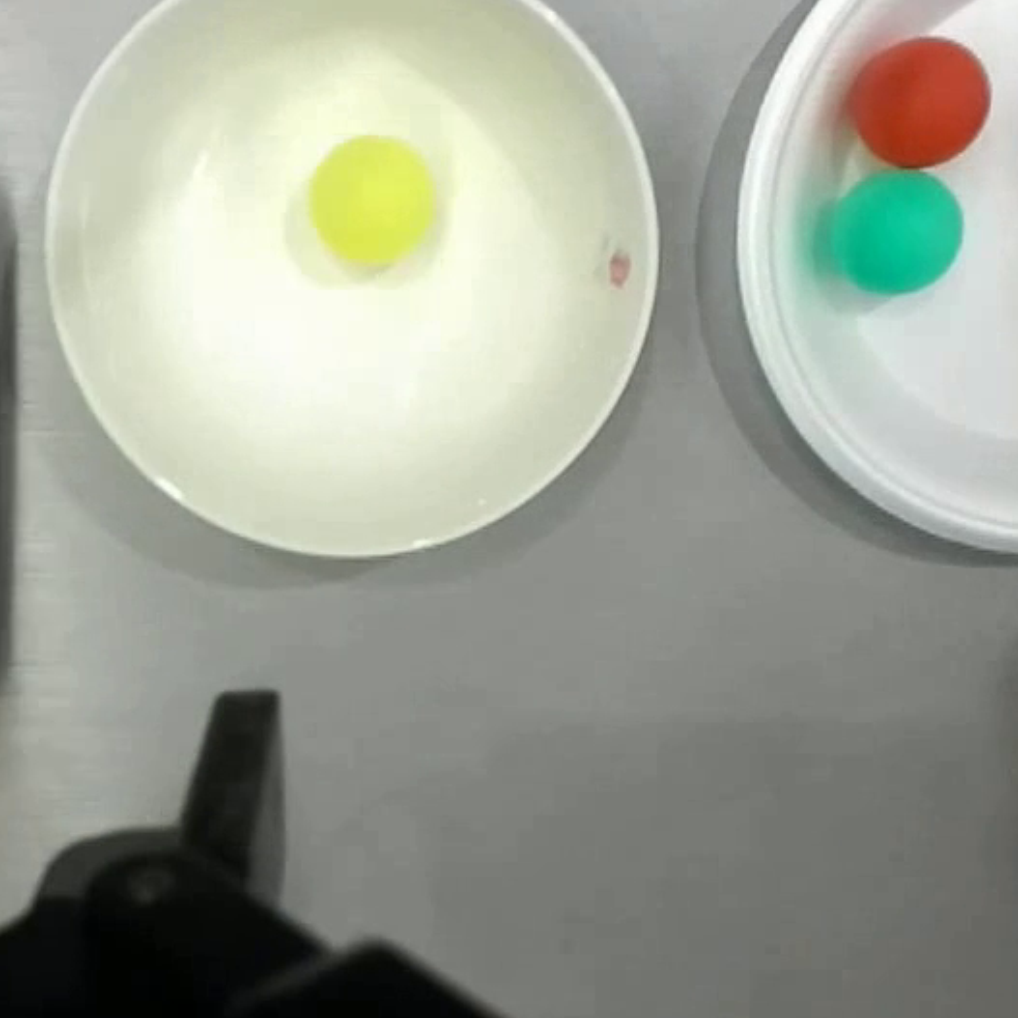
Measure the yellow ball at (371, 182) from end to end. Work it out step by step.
Actual size: about 4.0 cm
Opposite edges: (371, 136), (371, 265)
Size in the image = 265 - 136 = 129 px
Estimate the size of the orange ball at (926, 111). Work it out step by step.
Actual size: about 4.0 cm
Opposite edges: (893, 45), (950, 159)
Size in the image = sqrt((950 - 893)^2 + (159 - 45)^2) = 127 px
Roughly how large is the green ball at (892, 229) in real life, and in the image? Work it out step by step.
Actual size: about 3.9 cm
Opposite edges: (852, 188), (939, 276)
Size in the image = sqrt((939 - 852)^2 + (276 - 188)^2) = 124 px
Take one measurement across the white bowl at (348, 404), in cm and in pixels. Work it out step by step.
Actual size: about 17.9 cm
Opposite edges: (47, 248), (655, 248)
Size in the image = 655 - 47 = 608 px
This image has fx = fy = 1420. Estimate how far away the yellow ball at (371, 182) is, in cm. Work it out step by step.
Depth = focal length * actual size / size in the image = 1420 * 4.0 / 129 = 44.0 cm
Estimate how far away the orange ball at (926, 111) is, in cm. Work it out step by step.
Depth = focal length * actual size / size in the image = 1420 * 4.0 / 127 = 44.7 cm
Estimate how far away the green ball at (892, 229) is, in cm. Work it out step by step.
Depth = focal length * actual size / size in the image = 1420 * 3.9 / 124 = 44.7 cm
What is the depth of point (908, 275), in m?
0.455
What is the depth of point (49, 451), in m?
0.507
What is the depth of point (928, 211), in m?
0.447
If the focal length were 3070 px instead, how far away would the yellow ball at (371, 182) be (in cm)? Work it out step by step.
Depth = focal length * actual size / size in the image = 3070 * 4.0 / 129 = 95.2 cm
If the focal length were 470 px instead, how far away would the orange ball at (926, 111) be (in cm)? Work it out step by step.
Depth = focal length * actual size / size in the image = 470 * 4.0 / 127 = 14.8 cm
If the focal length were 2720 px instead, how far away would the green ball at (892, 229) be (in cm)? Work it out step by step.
Depth = focal length * actual size / size in the image = 2720 * 3.9 / 124 = 85.5 cm
